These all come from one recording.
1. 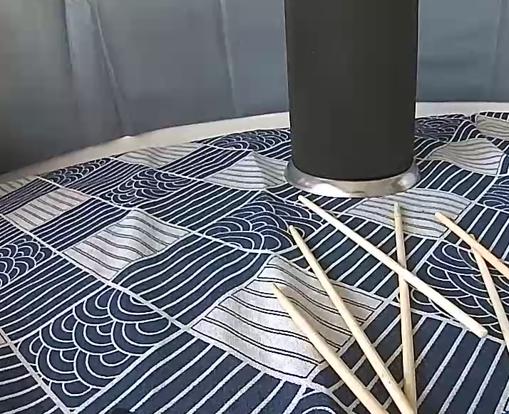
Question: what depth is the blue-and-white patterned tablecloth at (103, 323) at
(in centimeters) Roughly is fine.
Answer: around 23 cm

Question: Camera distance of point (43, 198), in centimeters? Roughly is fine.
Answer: around 43 cm

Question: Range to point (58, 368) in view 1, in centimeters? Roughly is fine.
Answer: around 20 cm

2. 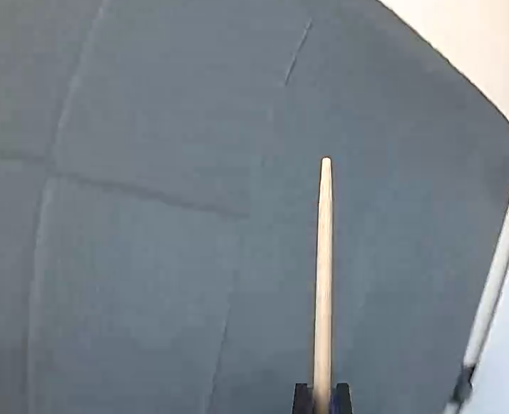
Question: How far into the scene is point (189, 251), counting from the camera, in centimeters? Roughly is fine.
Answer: around 41 cm

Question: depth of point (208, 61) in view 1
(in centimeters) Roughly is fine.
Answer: around 55 cm

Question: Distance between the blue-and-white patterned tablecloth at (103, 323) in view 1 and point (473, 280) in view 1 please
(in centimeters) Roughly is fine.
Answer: around 21 cm

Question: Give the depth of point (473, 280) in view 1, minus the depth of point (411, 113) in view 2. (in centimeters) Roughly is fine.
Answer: -34 cm

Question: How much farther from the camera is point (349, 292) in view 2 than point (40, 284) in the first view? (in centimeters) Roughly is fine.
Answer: 27 cm

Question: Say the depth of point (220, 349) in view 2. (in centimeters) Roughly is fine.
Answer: around 44 cm

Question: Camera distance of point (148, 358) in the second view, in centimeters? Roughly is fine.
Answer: around 40 cm

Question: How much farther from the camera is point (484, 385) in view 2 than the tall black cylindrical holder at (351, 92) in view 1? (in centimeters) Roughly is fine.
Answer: 47 cm

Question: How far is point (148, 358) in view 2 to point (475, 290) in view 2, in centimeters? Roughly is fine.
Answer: around 63 cm

